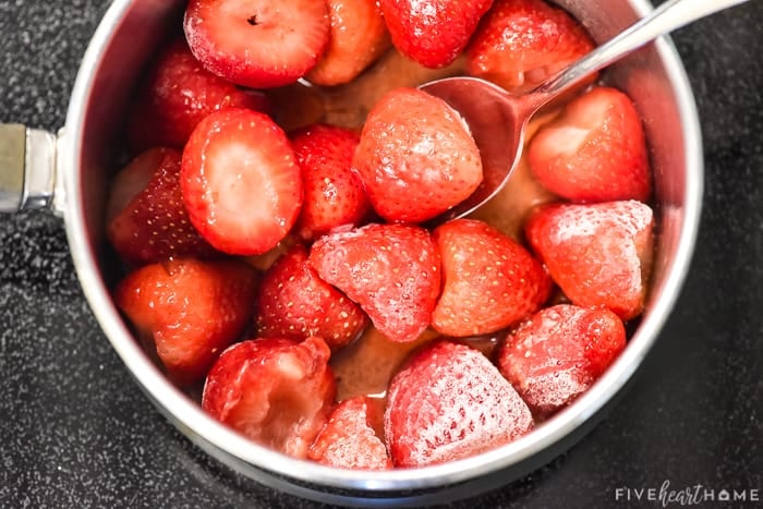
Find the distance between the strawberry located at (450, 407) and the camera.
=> 14.8 inches.
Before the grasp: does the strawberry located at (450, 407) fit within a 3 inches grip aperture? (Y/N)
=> Y.
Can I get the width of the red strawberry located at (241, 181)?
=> 1.2 inches.
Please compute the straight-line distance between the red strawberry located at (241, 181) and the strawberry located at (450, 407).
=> 3.1 inches.
